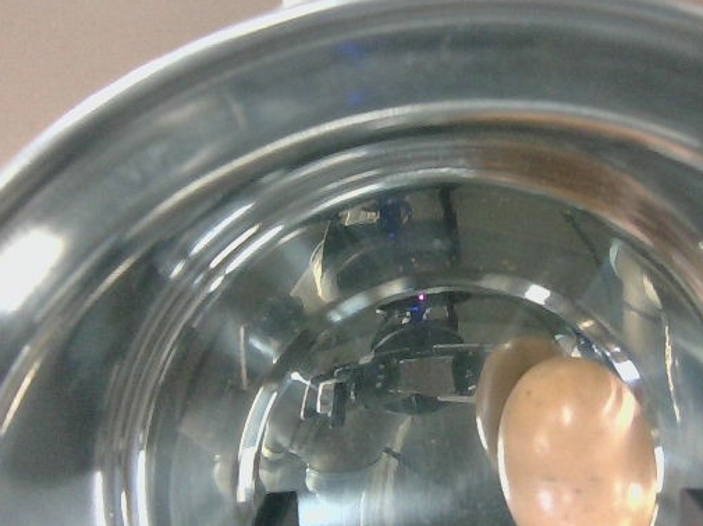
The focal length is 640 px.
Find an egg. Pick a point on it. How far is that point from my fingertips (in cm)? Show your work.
Where the fingertips would meet: pixel (485, 507), depth ≈ 16.0 cm
Egg: pixel (575, 444), depth ≈ 16.6 cm
Ahead = object depth − fingertip depth = 16.6 − 16.0 = 0.6 cm
Right of the fingertips ≈ 2.4 cm
Down from the fingertips ≈ -1.4 cm
Total distance = √(ahead² + right² + down²) = √(0.6² + 2.4² + (-1.4)²) = 2.8 cm
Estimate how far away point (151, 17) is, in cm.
22.0
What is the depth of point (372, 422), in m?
0.210
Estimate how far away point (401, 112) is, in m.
0.122
